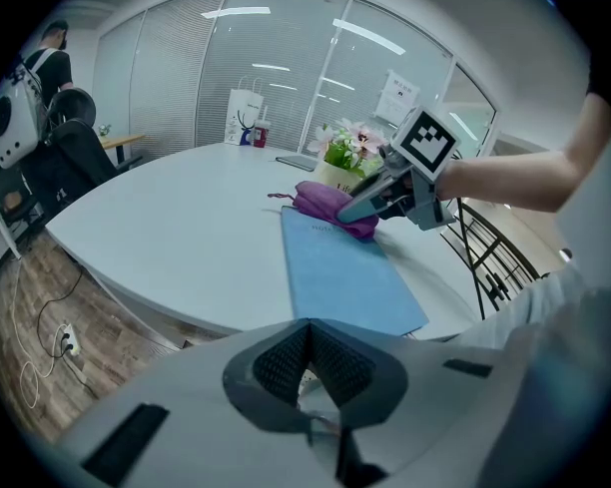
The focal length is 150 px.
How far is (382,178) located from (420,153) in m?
0.06

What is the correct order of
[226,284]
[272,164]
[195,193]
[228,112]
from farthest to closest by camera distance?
1. [228,112]
2. [272,164]
3. [195,193]
4. [226,284]

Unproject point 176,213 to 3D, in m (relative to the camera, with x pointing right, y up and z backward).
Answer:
(-0.185, 0.044, -0.176)

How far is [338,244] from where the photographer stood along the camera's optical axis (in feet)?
0.66

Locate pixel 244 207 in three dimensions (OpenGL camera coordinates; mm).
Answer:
(-99, 60, -230)

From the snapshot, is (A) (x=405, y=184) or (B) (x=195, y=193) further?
(B) (x=195, y=193)

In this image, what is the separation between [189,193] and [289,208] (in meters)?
0.18

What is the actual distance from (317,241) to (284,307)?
10.0cm

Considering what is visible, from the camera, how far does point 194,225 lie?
17.0 cm

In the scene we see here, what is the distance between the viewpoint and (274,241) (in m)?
0.19

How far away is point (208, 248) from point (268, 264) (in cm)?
6.9

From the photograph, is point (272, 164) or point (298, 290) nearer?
point (298, 290)

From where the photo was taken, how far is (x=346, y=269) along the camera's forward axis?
0.17 m

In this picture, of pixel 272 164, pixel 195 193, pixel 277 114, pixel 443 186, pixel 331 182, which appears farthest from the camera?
pixel 277 114

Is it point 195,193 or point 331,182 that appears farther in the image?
point 331,182

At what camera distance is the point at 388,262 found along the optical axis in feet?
0.68

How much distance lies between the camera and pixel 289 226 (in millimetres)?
205

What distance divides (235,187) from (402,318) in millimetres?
348

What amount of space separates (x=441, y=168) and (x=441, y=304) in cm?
19.3

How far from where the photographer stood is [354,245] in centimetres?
21.3

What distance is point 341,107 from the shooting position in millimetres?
1002

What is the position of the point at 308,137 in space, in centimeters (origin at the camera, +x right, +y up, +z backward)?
(2.7, 95.9, -118.5)

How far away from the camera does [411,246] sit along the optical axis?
28.7cm
